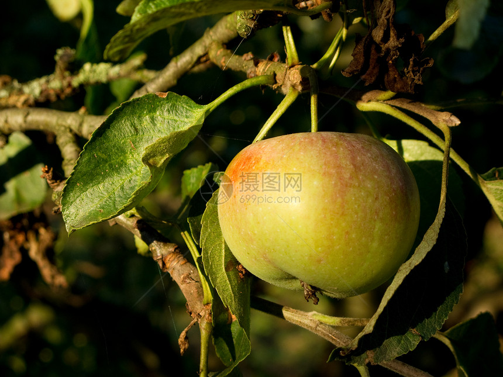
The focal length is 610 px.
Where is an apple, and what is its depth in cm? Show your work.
Position in the image: (319, 211)
Opposite edges: (219, 202), (417, 220)
Span in the image = sqrt((417 - 219)^2 + (220 - 202)^2) = 199 px
True span: about 6.6 cm
Depth = focal length * true span / span in the image = 610 * 6.6 / 199 = 20.2 cm
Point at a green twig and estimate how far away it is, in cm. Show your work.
Position in the image: (419, 129)
Opposite edges: (357, 102), (479, 182)
Span in the image = sqrt((479 - 357)^2 + (182 - 102)^2) = 146 px
True span: about 5.4 cm
Depth = focal length * true span / span in the image = 610 * 5.4 / 146 = 22.6 cm
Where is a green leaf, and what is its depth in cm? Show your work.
Position in the image: (225, 290)
Opposite edges: (214, 192), (239, 362)
Span in the image = sqrt((239 - 214)^2 + (362 - 192)^2) = 172 px
True span: about 6.5 cm
Depth = focal length * true span / span in the image = 610 * 6.5 / 172 = 23.1 cm
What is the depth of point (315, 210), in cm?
19.7
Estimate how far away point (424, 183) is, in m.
0.26
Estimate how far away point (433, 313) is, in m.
0.21
